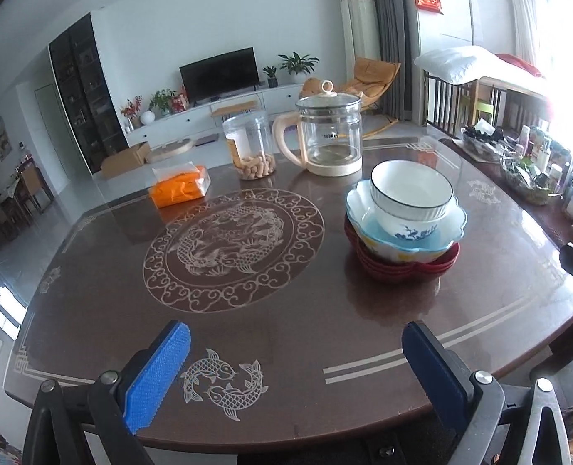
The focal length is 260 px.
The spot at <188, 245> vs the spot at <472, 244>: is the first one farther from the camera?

yes

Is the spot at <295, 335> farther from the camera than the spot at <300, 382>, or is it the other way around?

spot at <295, 335>

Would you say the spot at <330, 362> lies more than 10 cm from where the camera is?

yes

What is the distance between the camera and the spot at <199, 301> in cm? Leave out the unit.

36.6

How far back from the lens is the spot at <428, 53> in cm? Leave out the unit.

141.9

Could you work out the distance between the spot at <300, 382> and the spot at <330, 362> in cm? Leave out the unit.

4.2

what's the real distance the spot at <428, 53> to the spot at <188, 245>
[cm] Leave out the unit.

217.1

